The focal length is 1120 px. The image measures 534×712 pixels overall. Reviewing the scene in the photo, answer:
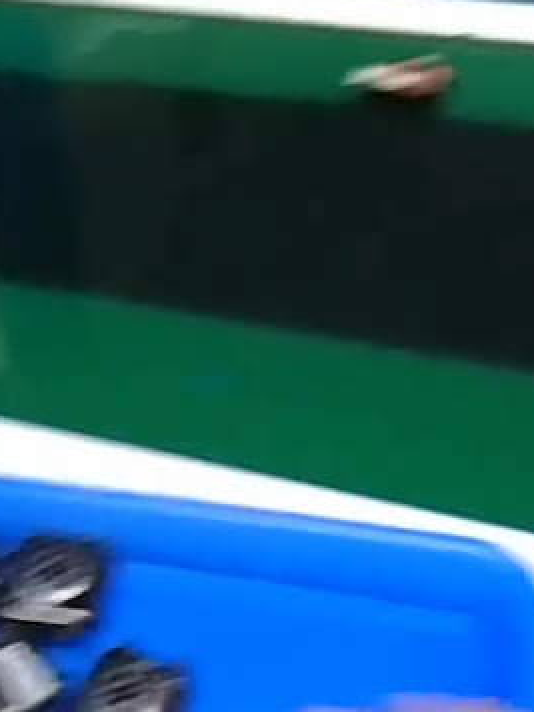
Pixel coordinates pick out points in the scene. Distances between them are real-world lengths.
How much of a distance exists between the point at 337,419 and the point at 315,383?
21 millimetres

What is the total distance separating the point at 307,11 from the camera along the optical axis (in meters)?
0.79

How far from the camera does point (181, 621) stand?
412mm

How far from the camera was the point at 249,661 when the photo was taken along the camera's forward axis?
1.325 feet

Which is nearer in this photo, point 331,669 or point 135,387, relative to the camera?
point 331,669

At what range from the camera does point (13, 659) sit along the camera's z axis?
0.39 metres

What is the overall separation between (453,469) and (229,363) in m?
0.13

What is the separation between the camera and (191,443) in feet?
1.92

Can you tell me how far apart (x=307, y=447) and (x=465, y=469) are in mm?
81

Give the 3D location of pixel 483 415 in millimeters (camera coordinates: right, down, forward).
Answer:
(102, 29, 538)

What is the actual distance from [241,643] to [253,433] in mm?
183

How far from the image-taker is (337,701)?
0.40 meters

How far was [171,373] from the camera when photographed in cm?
58.4

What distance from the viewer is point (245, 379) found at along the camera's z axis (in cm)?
58.1

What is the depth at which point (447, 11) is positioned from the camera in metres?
0.76

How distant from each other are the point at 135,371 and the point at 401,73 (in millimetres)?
250

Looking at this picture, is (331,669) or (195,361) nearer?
(331,669)

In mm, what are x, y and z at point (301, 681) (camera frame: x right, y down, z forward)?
(13, 118, 399)

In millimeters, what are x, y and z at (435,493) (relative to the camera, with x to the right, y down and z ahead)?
(82, 67, 547)

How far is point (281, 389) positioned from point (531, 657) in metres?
0.23

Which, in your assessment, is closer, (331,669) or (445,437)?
(331,669)
